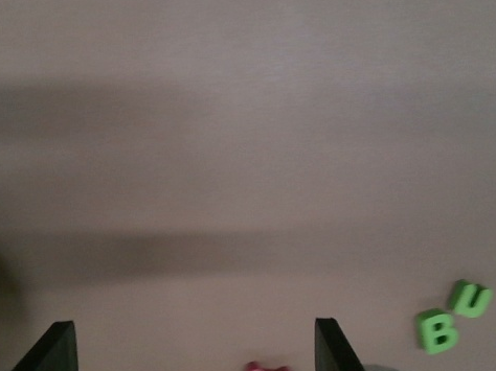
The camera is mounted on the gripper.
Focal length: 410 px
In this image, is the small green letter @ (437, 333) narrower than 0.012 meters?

no

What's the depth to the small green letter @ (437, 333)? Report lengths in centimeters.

The camera is 29 centimeters from the small green letter @ (437, 333).

